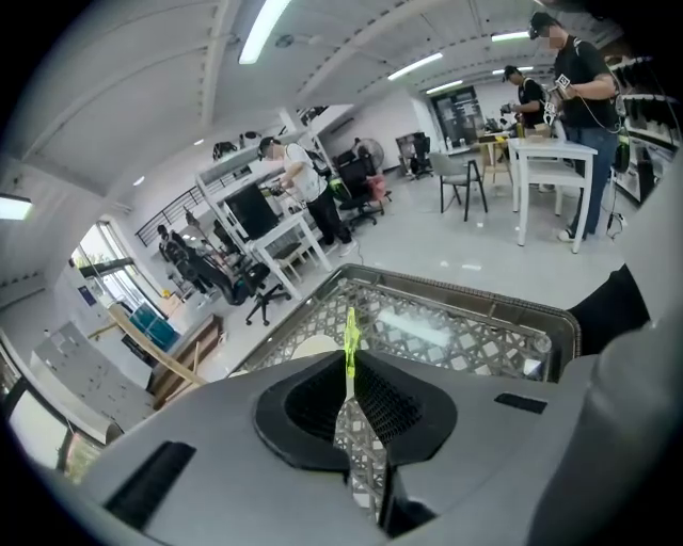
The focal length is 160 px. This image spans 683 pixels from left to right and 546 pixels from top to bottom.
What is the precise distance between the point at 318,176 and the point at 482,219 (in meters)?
1.968

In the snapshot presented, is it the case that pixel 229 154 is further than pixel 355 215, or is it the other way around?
pixel 355 215

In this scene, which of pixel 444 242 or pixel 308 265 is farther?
pixel 308 265

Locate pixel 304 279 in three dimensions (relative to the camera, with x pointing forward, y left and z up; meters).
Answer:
(2.075, 0.525, -0.098)

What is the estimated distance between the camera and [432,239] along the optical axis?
5.306 feet

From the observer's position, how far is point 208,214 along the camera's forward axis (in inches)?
219.33

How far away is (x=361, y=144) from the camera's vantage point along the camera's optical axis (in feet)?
14.296

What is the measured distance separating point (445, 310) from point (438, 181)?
3976mm

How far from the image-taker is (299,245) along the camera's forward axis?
203.3 cm

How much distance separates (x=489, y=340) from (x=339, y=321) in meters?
0.326

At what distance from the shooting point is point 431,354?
24.8cm

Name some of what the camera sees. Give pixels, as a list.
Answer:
- thin yellow-green star stick [349, 334]

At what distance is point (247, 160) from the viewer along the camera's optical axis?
200.2 centimetres

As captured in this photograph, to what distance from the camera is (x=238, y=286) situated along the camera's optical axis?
1607 millimetres

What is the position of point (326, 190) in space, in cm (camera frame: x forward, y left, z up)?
(176.5, 21.9, 96.6)

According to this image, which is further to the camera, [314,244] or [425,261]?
[314,244]

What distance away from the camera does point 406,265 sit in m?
1.502

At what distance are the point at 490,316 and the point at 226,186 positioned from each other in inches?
333.64
